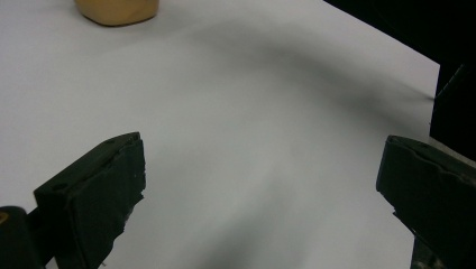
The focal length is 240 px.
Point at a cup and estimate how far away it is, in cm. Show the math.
Location: (117, 11)
Endpoints: (81, 13), (156, 13)
Span in pixels = 156 − 81 = 75 px
Actual span ≈ 7.2 cm
Distance from the camera = focal length × actual span / span in pixels = 240 × 7.2 / 75 = 23.0 cm
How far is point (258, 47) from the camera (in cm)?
28.7
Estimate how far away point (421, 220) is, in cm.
7.0
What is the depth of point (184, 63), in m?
0.232
